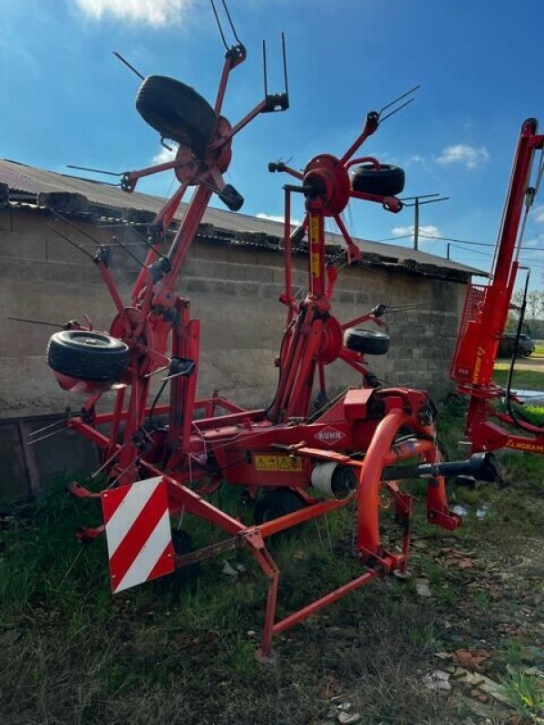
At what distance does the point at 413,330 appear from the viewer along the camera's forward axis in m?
8.30

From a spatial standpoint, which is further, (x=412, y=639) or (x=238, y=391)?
(x=238, y=391)

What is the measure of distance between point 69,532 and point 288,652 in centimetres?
190

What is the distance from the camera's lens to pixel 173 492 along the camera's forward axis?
10.6 feet

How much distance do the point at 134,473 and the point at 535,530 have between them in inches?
135

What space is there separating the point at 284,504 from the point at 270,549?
1.20ft

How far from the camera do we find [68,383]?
123 inches

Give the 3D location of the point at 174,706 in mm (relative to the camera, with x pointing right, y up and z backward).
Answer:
(-428, -1510, -2320)

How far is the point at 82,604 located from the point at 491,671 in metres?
2.25

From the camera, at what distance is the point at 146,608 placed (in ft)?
10.4

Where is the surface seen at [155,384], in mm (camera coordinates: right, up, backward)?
(-1194, -228, -5422)

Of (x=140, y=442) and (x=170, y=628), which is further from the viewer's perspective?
(x=140, y=442)

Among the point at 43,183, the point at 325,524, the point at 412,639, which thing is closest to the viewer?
the point at 412,639

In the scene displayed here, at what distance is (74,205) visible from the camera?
14.7 ft

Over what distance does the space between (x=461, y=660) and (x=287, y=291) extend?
2.91m

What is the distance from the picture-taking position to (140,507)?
277cm

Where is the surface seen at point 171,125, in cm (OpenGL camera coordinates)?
(-63, 149, -333)

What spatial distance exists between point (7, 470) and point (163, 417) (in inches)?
56.7

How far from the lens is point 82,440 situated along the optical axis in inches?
190

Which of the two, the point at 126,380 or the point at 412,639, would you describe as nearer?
the point at 412,639

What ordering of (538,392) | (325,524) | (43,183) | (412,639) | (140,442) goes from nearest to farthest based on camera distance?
(412,639), (140,442), (325,524), (43,183), (538,392)

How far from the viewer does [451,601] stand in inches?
132

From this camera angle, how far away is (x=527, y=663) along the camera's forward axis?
8.93ft
